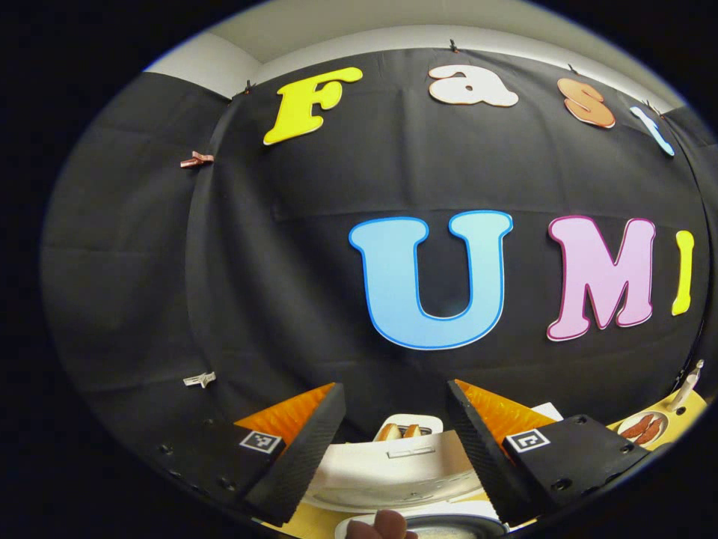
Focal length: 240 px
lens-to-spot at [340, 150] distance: 19 in.
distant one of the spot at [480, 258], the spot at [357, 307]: The spot at [357, 307].
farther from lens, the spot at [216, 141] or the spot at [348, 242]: The spot at [216, 141].
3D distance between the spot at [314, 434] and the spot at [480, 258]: 17 in.
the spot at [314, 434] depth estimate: 3 in.
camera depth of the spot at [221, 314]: 22 in.
